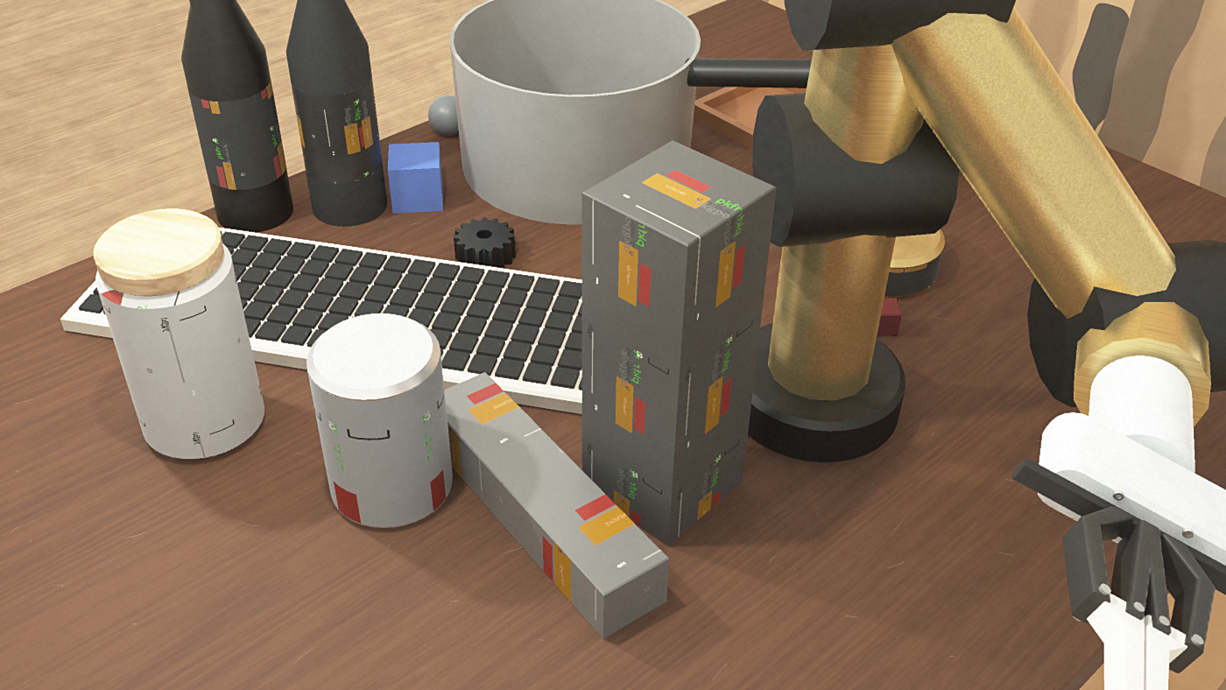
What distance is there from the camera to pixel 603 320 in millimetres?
663

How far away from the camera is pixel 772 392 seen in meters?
0.78

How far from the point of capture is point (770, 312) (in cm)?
90.1

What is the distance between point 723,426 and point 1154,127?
0.61m

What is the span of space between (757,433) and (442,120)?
0.45 metres

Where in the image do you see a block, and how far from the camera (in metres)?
[415, 177], 0.975 metres

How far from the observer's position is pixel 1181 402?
0.60 meters

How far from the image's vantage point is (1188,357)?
0.62m

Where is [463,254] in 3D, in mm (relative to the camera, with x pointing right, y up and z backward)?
(-113, 68, -933)

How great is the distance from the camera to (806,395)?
775 millimetres

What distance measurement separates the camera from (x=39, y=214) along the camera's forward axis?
2275 millimetres

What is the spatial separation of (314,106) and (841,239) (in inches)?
16.76

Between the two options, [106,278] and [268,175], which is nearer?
[106,278]

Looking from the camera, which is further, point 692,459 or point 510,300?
point 510,300

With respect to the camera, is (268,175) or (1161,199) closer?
(268,175)

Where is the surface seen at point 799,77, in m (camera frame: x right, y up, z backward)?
(0.139, 0.200, -0.923)

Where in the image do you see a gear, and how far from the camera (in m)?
(485, 243), 0.927 m

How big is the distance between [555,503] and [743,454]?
0.12 meters

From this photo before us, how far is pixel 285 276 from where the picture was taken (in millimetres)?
898
